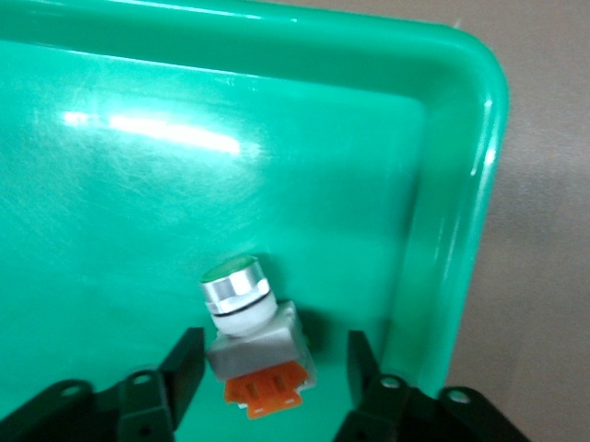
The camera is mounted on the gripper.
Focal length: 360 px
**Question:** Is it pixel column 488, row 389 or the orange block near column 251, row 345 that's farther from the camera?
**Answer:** pixel column 488, row 389

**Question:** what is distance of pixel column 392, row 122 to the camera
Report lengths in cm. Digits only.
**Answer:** 15.3

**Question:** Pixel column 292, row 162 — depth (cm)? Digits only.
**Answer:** 15.8

